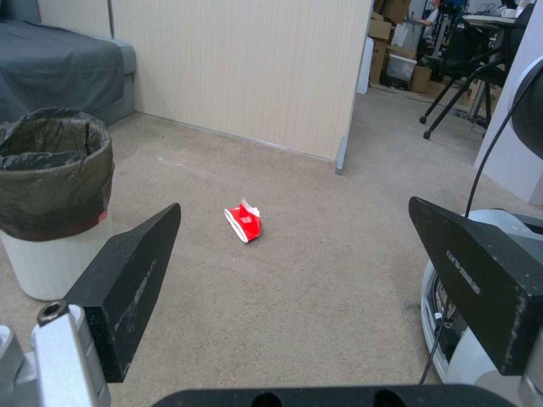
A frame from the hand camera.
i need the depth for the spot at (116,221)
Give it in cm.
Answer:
90
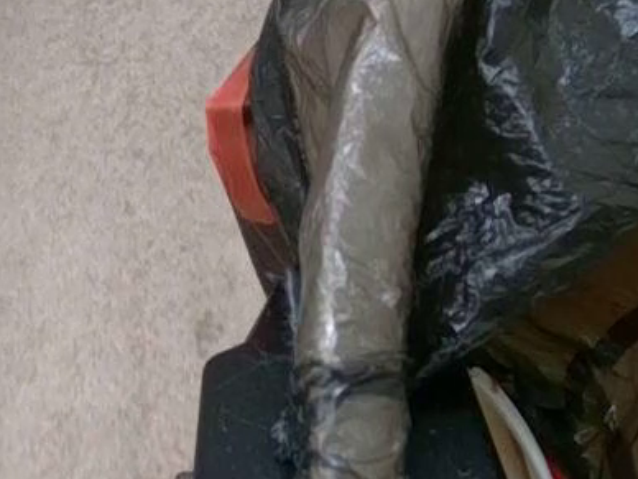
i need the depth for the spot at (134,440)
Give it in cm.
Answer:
61
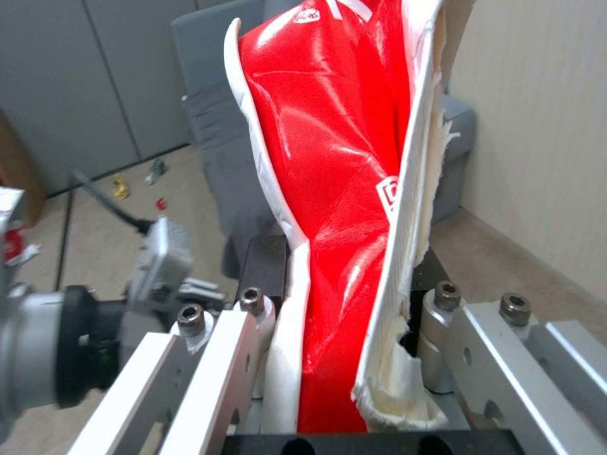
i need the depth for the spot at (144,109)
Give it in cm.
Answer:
181
